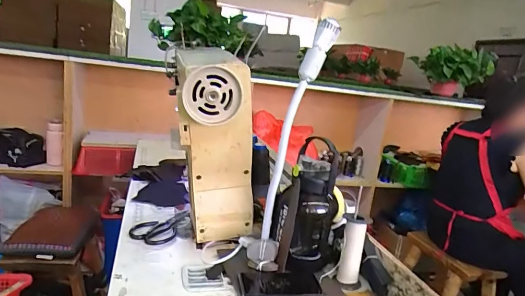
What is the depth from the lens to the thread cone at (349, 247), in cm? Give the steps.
Edge pixels: (355, 214), (347, 290)
Physical size across the line of sight ≈ 15.5 cm
Apparent size = √((355 - 347)² + (290 - 214)²) = 76 px
Focal length ≈ 370 px
Distance from the camera = focal length × physical size / apparent size = 370 × 15.5 / 76 = 75.5 cm
